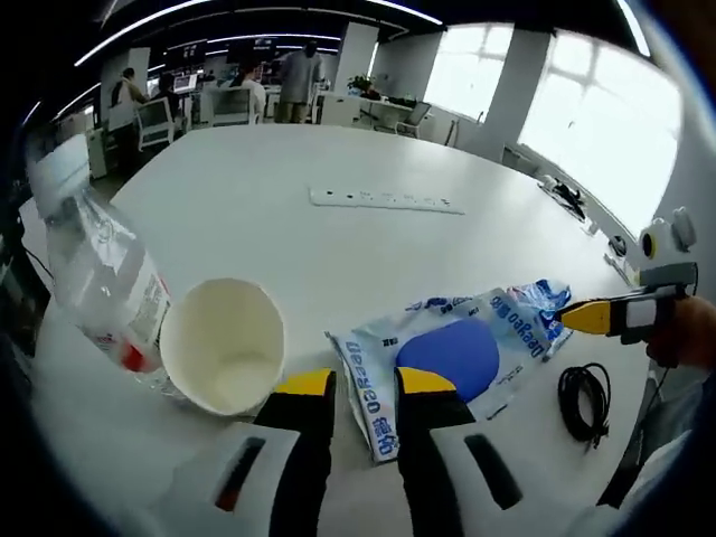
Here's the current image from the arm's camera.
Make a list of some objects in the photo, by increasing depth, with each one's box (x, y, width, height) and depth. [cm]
1. white paper cup: [160, 279, 124, 136]; 13.6 cm
2. blue oval object: [396, 318, 103, 84]; 19.3 cm
3. blue and white plastic packet: [326, 288, 226, 174]; 20.1 cm
4. blue and white plastic packet: [507, 279, 66, 82]; 28.3 cm
5. white power strip: [309, 188, 155, 27]; 34.9 cm
6. office chair: [209, 87, 47, 39]; 149.7 cm
7. office chair: [374, 102, 58, 37]; 254.9 cm
8. green potted plant: [348, 75, 25, 20]; 267.7 cm

